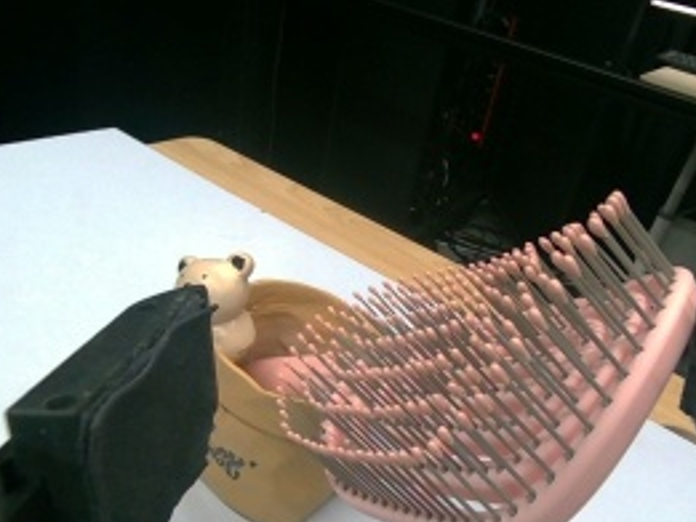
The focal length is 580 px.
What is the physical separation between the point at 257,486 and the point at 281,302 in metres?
0.08

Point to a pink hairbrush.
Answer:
(502, 387)

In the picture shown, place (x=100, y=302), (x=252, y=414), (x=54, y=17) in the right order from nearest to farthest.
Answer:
(x=252, y=414) < (x=100, y=302) < (x=54, y=17)

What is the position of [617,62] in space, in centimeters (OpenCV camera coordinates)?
(64.9, -47.9, 135.2)

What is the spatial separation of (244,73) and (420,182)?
1.849 feet

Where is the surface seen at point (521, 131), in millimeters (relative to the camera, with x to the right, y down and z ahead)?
(545, -405, 1786)

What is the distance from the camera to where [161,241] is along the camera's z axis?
42.0 centimetres

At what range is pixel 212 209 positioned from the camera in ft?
1.55

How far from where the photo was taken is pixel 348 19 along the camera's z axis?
4.938ft

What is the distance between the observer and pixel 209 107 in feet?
4.73

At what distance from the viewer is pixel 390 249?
0.49 metres

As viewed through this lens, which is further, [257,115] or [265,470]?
[257,115]

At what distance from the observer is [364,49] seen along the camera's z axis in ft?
5.00

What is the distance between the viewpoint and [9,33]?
109.3 cm

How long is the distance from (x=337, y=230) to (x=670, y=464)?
0.31 meters

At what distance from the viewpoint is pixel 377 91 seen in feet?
5.10

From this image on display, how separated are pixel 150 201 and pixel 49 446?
0.43 m

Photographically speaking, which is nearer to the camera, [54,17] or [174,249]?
[174,249]
